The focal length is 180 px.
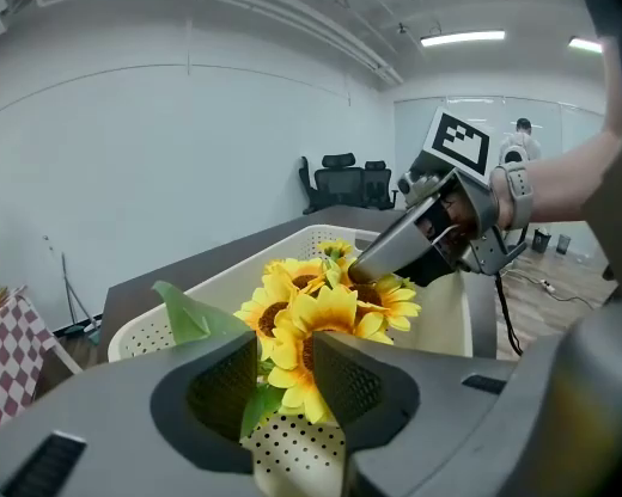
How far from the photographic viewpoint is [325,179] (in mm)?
1766

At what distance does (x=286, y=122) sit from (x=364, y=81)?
2.03m

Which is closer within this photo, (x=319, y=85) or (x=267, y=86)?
(x=267, y=86)

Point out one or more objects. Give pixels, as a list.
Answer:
- leaf [193, 317]

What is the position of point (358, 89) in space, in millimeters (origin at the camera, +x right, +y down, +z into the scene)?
(855, -2600, 2352)

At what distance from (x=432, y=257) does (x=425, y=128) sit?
3948 mm

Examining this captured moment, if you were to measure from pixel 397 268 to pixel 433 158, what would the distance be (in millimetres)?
101

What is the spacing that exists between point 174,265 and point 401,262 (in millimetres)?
615

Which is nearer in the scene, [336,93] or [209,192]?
[209,192]

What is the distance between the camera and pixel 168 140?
3.419 feet

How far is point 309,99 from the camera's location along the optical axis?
183.2 cm

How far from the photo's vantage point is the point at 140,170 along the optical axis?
969 mm

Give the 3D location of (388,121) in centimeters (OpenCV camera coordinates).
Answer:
(161.0, -251.1, 305.6)

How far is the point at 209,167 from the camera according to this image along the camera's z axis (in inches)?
53.62

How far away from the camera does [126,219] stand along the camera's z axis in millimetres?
989

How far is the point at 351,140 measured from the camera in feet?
8.28

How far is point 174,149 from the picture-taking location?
1103 mm

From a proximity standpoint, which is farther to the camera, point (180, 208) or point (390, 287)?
point (180, 208)
